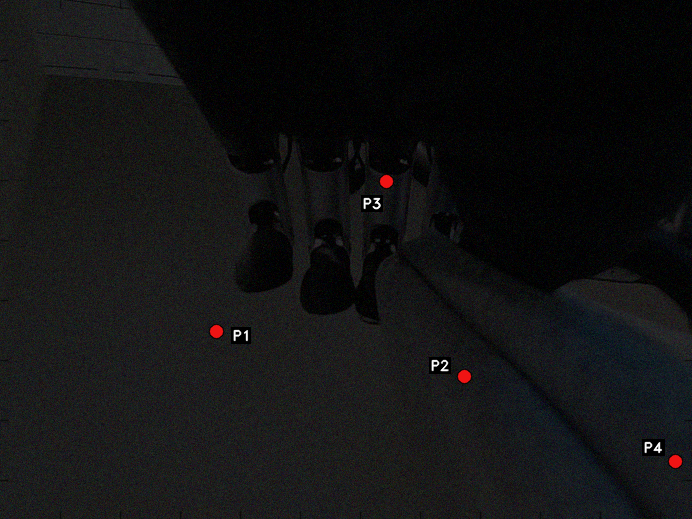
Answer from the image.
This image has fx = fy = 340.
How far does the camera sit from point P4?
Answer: From the viewpoint of this photo, point P4 is 4.7cm away.
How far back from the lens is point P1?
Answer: Point P1 is at a depth of 59.8cm.
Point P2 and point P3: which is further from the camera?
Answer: In this photo, of point P2 and point P3, the more distant one is point P3.
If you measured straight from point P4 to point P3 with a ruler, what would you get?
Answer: Measured point to point, point P4 and point P3 are 11.6cm apart.
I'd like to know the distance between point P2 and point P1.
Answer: The vector from point P2 to point P1 has a length of 59.2cm.
